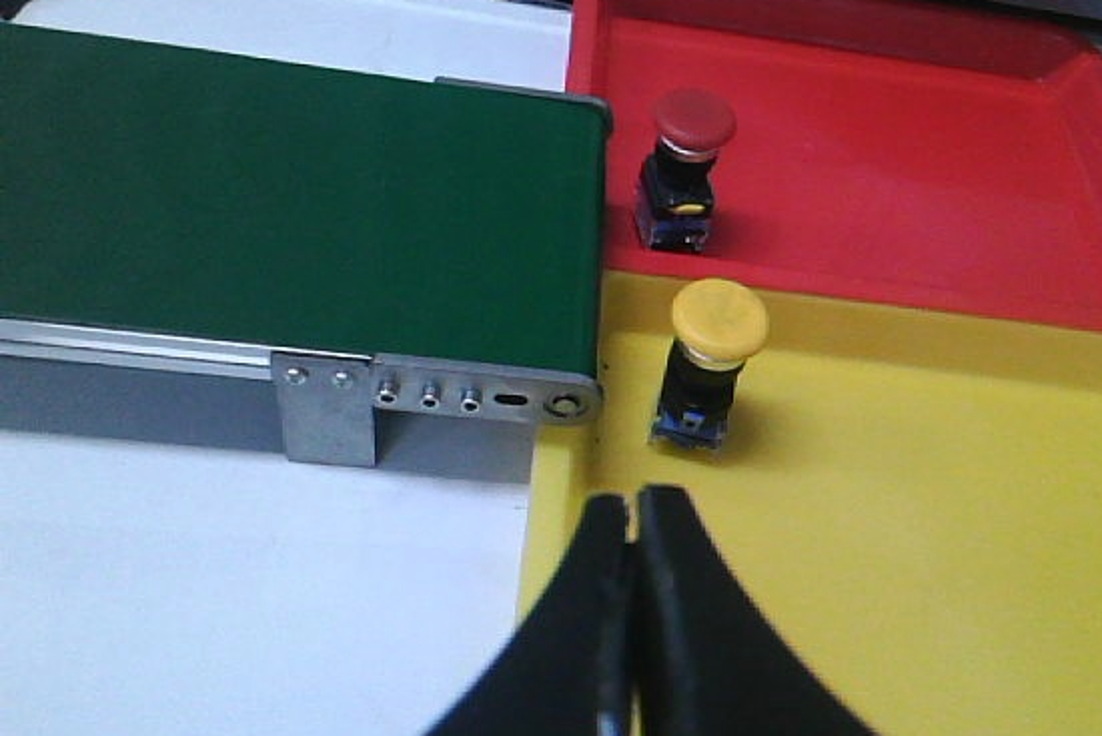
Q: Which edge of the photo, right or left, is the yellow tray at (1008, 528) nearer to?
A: right
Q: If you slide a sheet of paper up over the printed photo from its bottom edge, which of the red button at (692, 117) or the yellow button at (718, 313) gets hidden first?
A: the yellow button
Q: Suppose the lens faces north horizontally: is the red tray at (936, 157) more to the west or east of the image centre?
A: east
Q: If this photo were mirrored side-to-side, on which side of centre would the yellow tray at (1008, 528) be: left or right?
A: left
